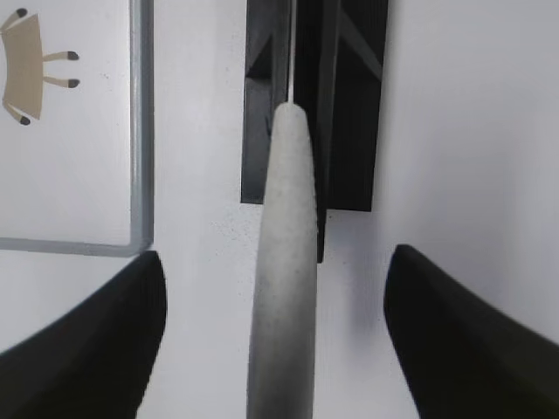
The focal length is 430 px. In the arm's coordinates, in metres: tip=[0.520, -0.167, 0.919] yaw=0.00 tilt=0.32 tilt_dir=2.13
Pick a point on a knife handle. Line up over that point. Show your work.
Knife handle: at (285, 262)
Spot straight below the gripper: (277, 283)
Gap right in the image ≈ 0.003 m
Gap up in the image ≈ 0.007 m
Image right, in the arm's axes = (cos(yaw), sin(yaw)) = (cos(0.00), sin(0.00)) = (1.000, 0.000)
Image up, in the arm's axes = (-sin(yaw), cos(yaw)) = (0.000, 1.000)
Move = gap right × image right + gap up × image up = 0.003 × (1.000, 0.000) + 0.007 × (0.000, 1.000) = (0.003, 0.007) m
Goal = tip + move = (0.520, -0.167) + (0.003, 0.007) = (0.523, -0.160) m
Length of the move = √(0.003² + 0.007²) = 0.008 m
Lined up before moving (within 0.02 m)? 0.008 < 0.02, so yes
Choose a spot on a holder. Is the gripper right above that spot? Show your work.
Holder: at (348, 105)
Spot straight below the gripper: (277, 283)
Gap right in the image ≈ 0.021 m
Gap up in the image ≈ 0.055 m
Image right, in the arm's axes = (cos(yaw), sin(yaw)) = (cos(0.00), sin(0.00)) = (1.000, 0.000)
Image up, in the arm's axes = (-sin(yaw), cos(yaw)) = (0.000, 1.000)
Move = gap right × image right + gap up × image up = 0.021 × (1.000, 0.000) + 0.055 × (0.000, 1.000) = (0.021, 0.055) m
Goal = tip + move = (0.520, -0.167) + (0.021, 0.055) = (0.541, -0.112) m
Length of the move = √(0.021² + 0.055²) = 0.059 m
Lined up (within 0.02 m)? 0.059 ≥ 0.02, so no
